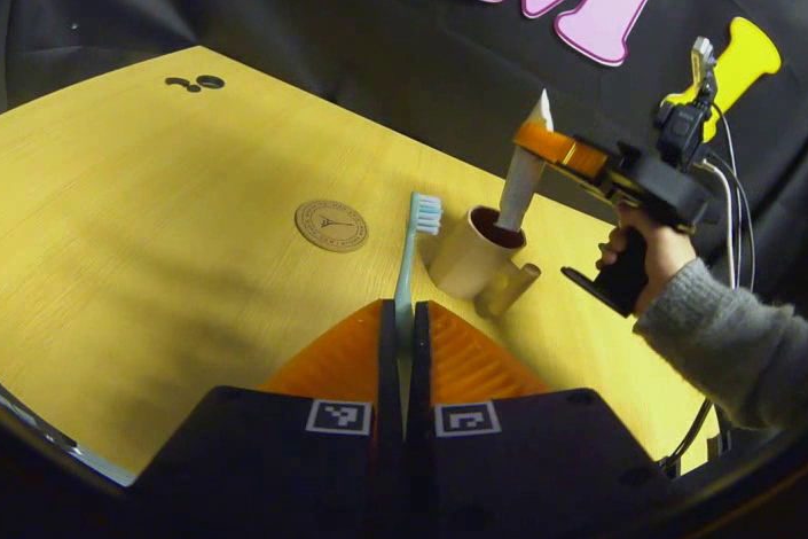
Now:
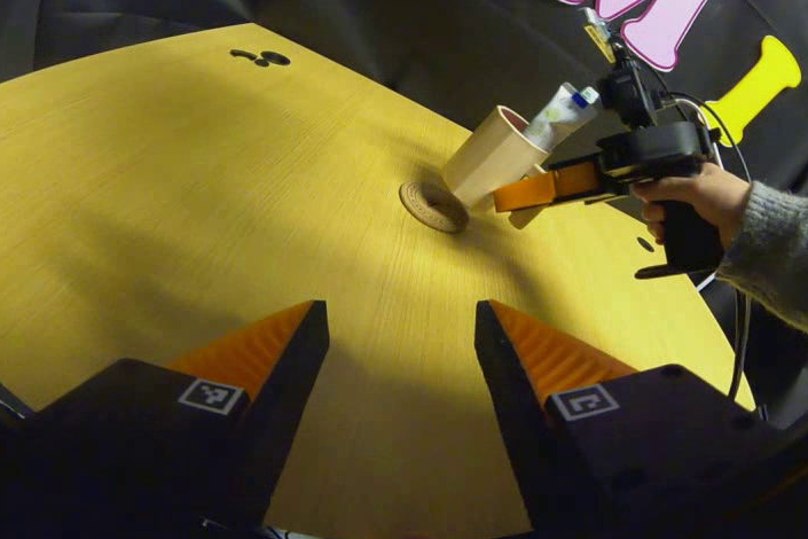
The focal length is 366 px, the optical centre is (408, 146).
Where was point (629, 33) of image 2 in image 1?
[565, 27]
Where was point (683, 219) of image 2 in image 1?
moved
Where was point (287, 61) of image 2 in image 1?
[221, 83]
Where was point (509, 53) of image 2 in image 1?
[434, 57]
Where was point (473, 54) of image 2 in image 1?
[399, 61]
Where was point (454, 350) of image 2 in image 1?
hidden
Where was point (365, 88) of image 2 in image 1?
[296, 103]
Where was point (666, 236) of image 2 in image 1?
moved
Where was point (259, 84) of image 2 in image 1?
[184, 108]
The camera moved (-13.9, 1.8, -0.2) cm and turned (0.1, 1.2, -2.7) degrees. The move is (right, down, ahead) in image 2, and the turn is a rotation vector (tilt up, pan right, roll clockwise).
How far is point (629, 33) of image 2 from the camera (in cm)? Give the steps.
Same point in image 1: (565, 27)
Lens distortion: too large to triangulate
Estimated depth ≈ 54.6 cm
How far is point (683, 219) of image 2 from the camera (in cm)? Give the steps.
Same point in image 1: it moved, so can't triangulate
Estimated depth ≈ 24.1 cm
